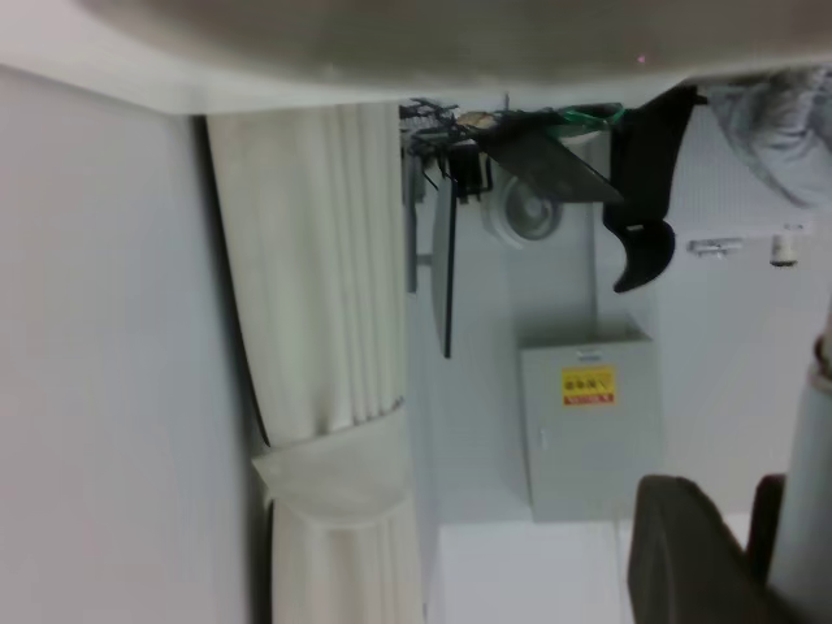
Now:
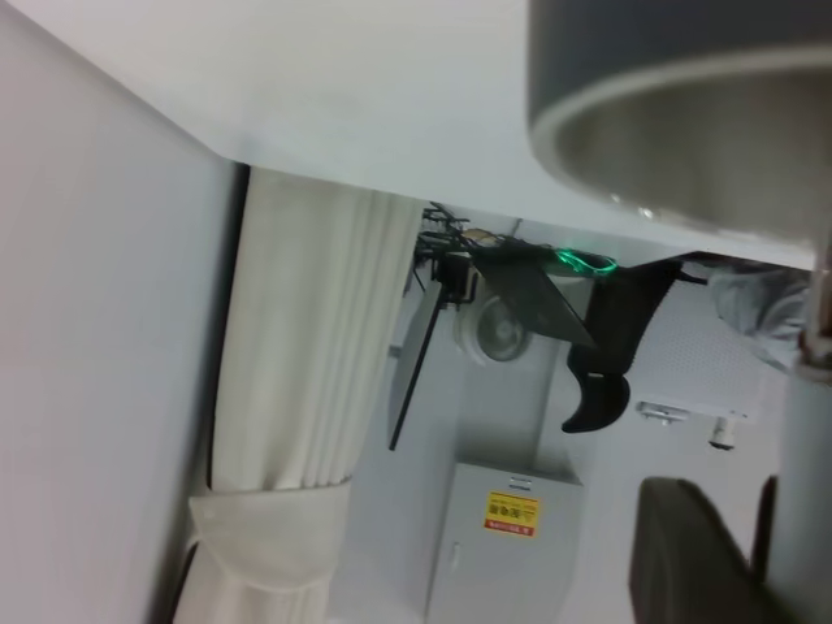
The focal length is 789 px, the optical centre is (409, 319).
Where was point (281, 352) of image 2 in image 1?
[294, 298]
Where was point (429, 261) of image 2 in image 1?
[435, 159]
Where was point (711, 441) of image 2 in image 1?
[772, 261]
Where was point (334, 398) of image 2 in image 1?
[361, 328]
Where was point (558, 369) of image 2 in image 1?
[598, 231]
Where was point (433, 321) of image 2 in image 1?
[453, 219]
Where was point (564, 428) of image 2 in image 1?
[616, 289]
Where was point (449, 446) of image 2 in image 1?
[509, 336]
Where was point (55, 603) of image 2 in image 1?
[141, 599]
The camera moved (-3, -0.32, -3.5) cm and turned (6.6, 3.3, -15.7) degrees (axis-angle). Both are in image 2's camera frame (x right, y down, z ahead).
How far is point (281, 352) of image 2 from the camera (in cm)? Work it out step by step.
Match in image 1: (294, 298)
Lens distortion: small
Without the rotation = (294, 298) rotated by (-6.6, -3.3, 15.7) degrees = (245, 351)
Parallax in x = 245 − 281 = -36 px
Pixels from centre = 245 − 409 = -164 px
Depth = (focal length × move right − pixels from centre × move ahead) / parallax = (789 × (-3) − (-164) × (-3.5)) / (-36) = (-2367 − 574) / (-36) = -2941 / (-36) = 81.7 cm
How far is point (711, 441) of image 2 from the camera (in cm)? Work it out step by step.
Match in image 1: (772, 261)
Lens distortion: small
Without the rotation = (772, 261) rotated by (-6.6, -3.3, 15.7) degrees = (710, 444)
Parallax in y = 444 − 441 = 3 px, too small to triangulate
Estimated depth ≈ 380.4 cm
